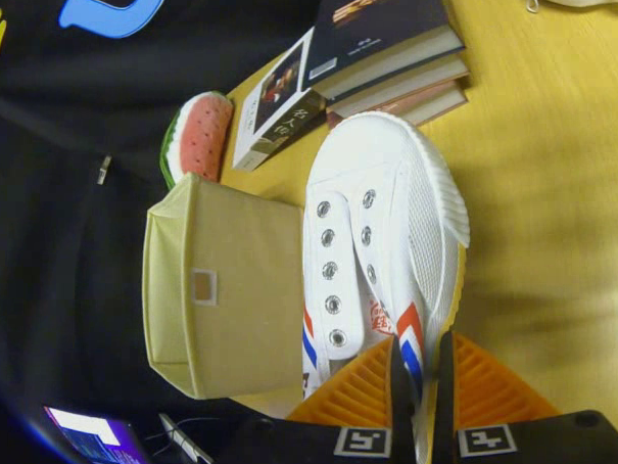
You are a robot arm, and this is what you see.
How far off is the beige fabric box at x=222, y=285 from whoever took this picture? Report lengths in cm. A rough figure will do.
36 cm.
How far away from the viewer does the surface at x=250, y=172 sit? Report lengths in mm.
630 mm.
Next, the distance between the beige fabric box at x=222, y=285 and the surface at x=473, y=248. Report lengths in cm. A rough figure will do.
27 cm.
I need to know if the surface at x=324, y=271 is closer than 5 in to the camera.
No.
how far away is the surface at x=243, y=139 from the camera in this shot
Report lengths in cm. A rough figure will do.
58 cm.
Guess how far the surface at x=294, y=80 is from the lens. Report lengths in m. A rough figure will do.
0.45 m.
